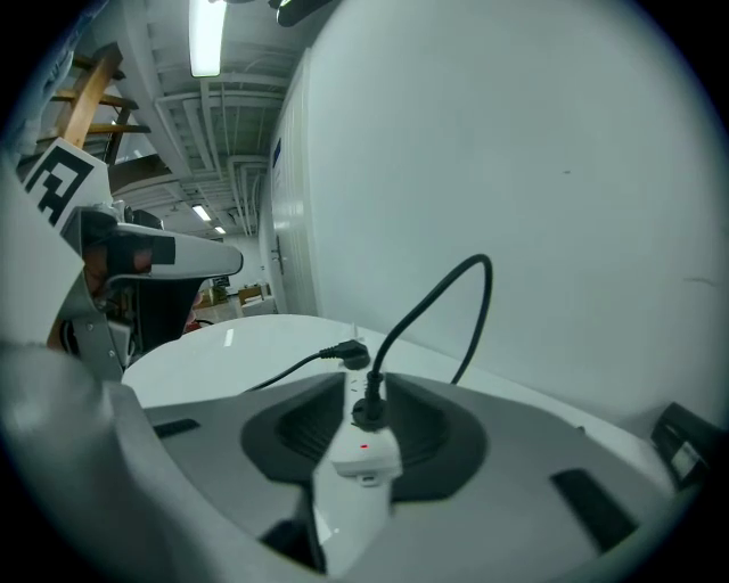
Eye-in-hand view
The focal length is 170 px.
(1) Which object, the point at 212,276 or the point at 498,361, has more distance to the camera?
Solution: the point at 498,361
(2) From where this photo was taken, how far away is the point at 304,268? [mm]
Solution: 804 millimetres
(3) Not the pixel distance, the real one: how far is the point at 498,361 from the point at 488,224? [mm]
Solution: 179 millimetres
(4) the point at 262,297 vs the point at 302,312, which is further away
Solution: the point at 262,297
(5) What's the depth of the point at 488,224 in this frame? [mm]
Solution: 175 millimetres
